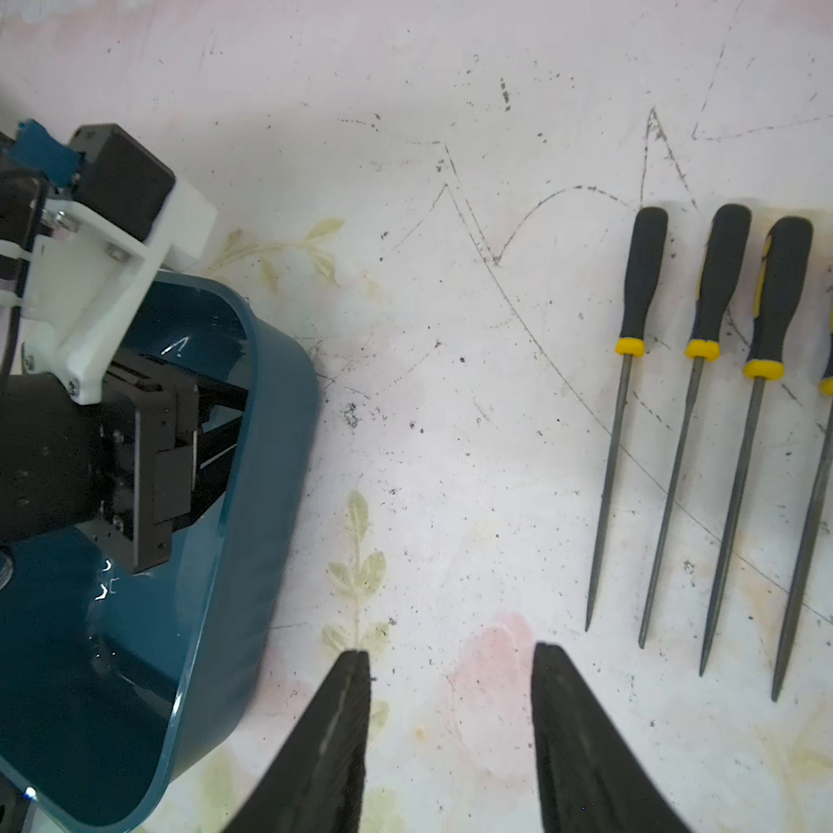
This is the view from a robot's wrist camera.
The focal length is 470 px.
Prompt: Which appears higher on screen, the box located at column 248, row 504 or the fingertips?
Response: the box located at column 248, row 504

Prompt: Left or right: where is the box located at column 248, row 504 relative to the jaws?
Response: left

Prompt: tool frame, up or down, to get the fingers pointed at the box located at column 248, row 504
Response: down

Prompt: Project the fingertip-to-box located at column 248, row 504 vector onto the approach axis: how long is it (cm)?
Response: 11.0

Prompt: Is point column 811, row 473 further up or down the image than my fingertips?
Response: up

